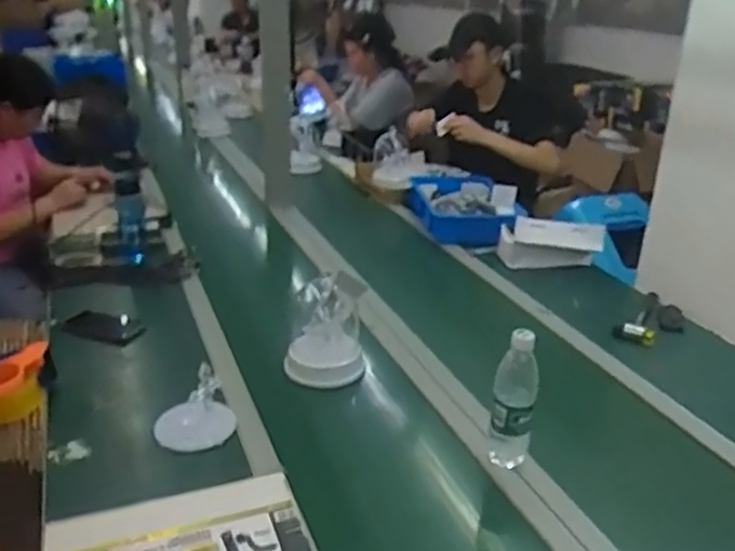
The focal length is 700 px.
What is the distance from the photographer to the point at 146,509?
1024mm

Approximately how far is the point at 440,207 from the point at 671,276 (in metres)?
0.670

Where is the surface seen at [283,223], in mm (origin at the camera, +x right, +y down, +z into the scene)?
(-264, -165, 2204)

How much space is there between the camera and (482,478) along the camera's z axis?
116.9 cm

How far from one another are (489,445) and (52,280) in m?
1.224

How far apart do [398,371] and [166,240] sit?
83.6 cm

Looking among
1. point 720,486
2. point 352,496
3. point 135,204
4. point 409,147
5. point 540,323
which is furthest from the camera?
point 409,147

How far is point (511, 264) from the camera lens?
180.5cm

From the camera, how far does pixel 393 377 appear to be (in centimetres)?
135.2

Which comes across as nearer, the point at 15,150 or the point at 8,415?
the point at 8,415

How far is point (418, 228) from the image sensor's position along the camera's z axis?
2.228 m

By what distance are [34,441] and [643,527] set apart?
0.994 metres

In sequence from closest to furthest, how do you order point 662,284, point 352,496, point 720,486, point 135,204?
point 720,486 < point 352,496 < point 662,284 < point 135,204

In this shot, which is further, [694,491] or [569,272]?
[569,272]

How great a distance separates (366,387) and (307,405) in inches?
4.88

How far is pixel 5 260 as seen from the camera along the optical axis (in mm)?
2021

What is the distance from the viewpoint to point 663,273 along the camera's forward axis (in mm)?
1744

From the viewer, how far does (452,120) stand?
254.7 centimetres

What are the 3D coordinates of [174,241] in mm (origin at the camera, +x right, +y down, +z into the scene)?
(-513, -90, 1860)

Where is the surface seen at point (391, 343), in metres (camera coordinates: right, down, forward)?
(0.048, 0.133, 1.377)

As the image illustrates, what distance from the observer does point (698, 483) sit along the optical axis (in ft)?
3.634

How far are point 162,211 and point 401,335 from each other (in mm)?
1051

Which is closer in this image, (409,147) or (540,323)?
(540,323)
